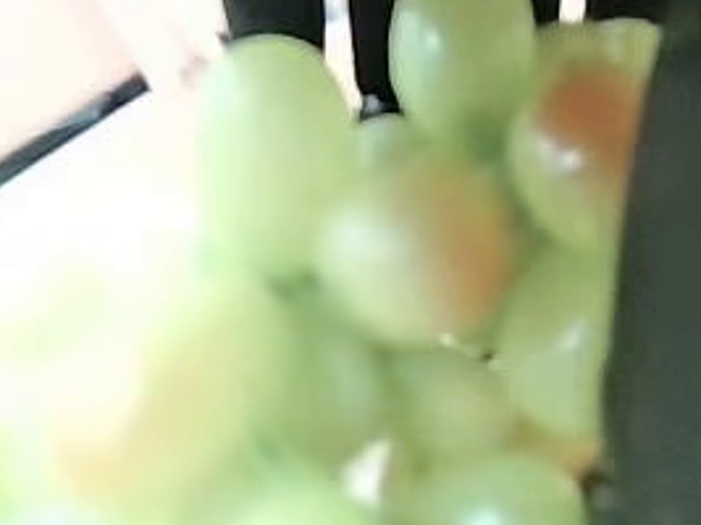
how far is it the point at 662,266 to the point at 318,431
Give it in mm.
They're about 40 mm apart.
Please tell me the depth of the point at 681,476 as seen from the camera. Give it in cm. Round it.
Around 7 cm.
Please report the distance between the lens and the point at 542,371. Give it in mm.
Estimated at 80 mm.
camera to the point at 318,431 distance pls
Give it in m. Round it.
Close to 0.08 m.
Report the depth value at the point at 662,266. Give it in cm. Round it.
About 6 cm.
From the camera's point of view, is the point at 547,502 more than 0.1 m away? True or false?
false
